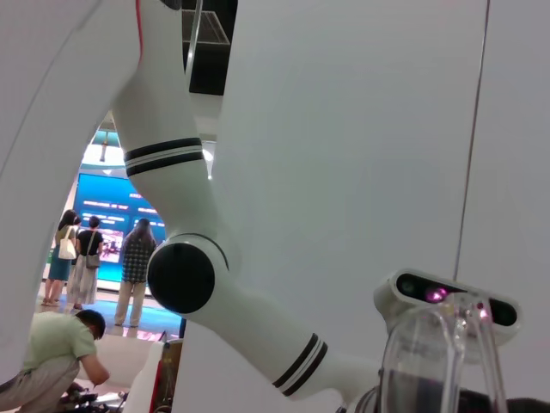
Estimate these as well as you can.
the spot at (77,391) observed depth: 2977 mm.
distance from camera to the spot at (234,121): 806 mm.
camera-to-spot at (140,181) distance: 451 mm.
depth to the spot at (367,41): 778 mm.
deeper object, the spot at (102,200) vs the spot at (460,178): The spot at (102,200).
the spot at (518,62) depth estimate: 733 mm.
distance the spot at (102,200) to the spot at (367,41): 5343 mm.
